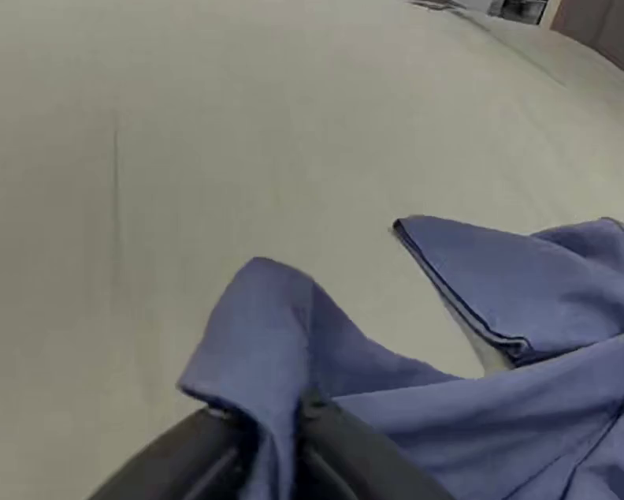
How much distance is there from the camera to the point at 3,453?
15.8cm

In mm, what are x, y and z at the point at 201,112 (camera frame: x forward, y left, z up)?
(372, 97, 120)

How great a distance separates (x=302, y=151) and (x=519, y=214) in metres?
0.20

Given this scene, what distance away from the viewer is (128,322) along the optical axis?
22.3cm

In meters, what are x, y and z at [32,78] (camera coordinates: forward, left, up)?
(0.355, 0.271, 0.160)

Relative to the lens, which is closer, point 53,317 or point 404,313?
point 53,317

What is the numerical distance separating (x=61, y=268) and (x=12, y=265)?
31 mm

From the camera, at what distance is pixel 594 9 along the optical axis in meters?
0.89

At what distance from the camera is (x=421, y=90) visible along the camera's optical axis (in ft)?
1.68

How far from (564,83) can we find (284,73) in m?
0.56

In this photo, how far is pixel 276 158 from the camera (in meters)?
0.35

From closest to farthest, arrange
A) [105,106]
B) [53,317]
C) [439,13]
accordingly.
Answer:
[53,317], [105,106], [439,13]

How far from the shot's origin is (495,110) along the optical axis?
20.76 inches

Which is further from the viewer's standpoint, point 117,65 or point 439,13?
point 439,13

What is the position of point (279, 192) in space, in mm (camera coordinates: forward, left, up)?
(322, 24, 42)

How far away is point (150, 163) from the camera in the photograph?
0.31 m

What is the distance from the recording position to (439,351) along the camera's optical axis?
0.26 m

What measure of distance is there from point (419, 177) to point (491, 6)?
2.67m

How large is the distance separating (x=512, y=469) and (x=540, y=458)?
1.8cm

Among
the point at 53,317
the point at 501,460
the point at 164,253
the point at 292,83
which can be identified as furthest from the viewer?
the point at 292,83

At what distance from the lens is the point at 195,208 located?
0.29 meters

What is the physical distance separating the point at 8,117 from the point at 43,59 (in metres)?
0.12

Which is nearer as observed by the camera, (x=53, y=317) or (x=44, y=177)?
(x=53, y=317)
